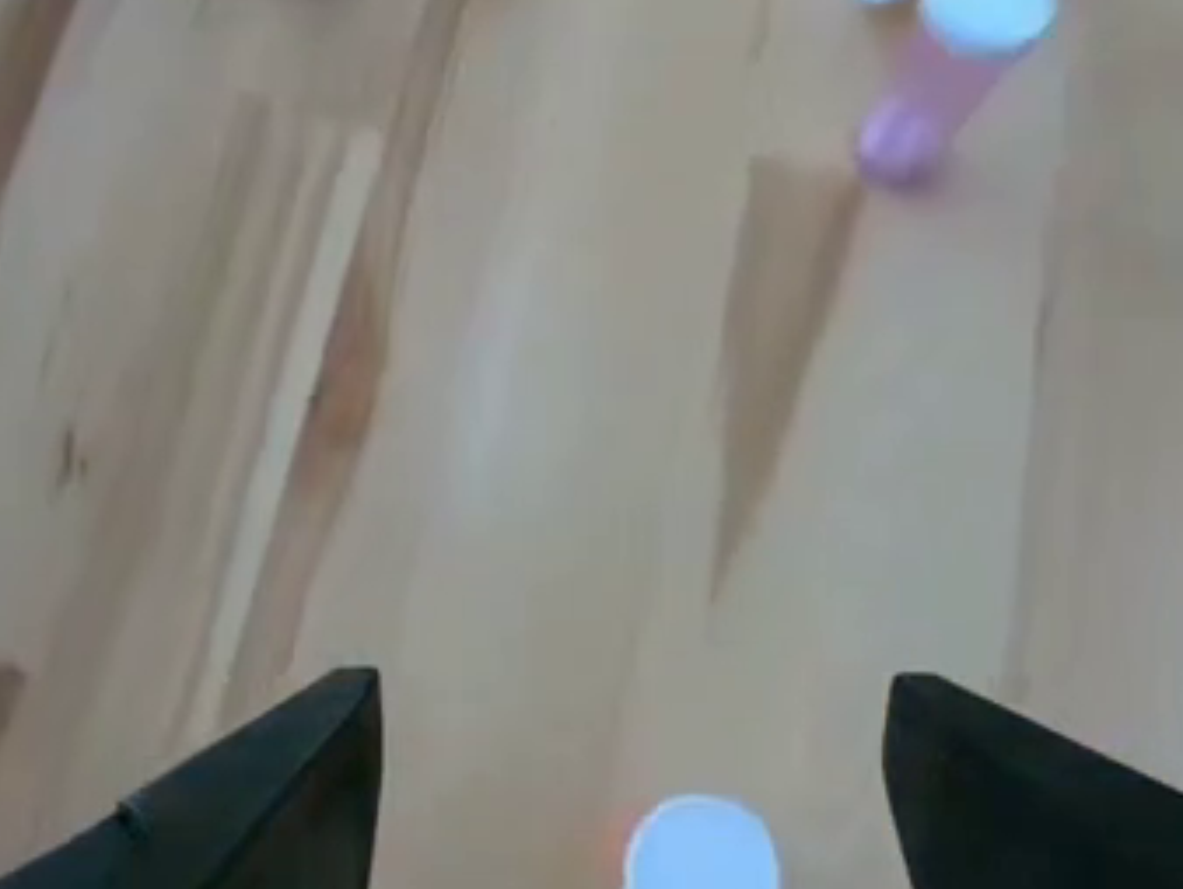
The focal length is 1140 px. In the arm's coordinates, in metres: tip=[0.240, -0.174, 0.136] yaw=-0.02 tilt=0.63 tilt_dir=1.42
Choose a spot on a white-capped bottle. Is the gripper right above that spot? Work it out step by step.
White-capped bottle: at (701, 873)
Spot straight below the gripper: (538, 799)
Gap right in the image ≈ 0.022 m
Gap up in the image ≈ -0.015 m
Image right, in the arm's axes = (cos(yaw), sin(yaw)) = (cos(-0.02), sin(-0.02)) = (1.000, -0.020)
Image up, in the arm's axes = (-sin(yaw), cos(yaw)) = (0.020, 1.000)
Move = gap right × image right + gap up × image up = 0.022 × (1.000, -0.020) + (-0.015) × (0.020, 1.000) = (0.022, -0.015) m
New position = tip + move = (0.240, -0.174) + (0.022, -0.015) = (0.262, -0.189) m
Length of the move = √(0.022² + (-0.015)²) = 0.027 m
Lined up (within 0.02 m)? 0.027 ≥ 0.02, so no
